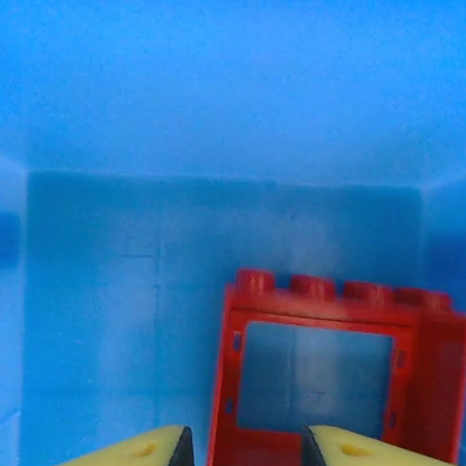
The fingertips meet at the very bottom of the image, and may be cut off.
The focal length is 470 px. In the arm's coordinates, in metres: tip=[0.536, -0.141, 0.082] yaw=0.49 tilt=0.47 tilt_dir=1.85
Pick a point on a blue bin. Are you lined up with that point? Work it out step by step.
Blue bin: pixel (89, 155)
Spot straight below the gripper: (229, 393)
Error right in the picture ≈ -0.038 m
Error up in the picture ≈ 0.067 m
Picture right, in the arm's axes = (cos(yaw), sin(yaw)) = (cos(0.49), sin(0.49)) = (0.882, 0.471)
Picture up, in the arm's axes = (-sin(yaw), cos(yaw)) = (-0.471, 0.882)
Move = error right × picture right + error up × picture up = -0.038 × (0.882, 0.471) + 0.067 × (-0.471, 0.882) = (-0.065, 0.041) m
Goal = tip + move = (0.536, -0.141) + (-0.065, 0.041) = (0.471, -0.100) m
Length of the move = √((-0.065)² + 0.041²) = 0.077 m
Lined up (within 0.02 m)? 0.077 ≥ 0.02, so no
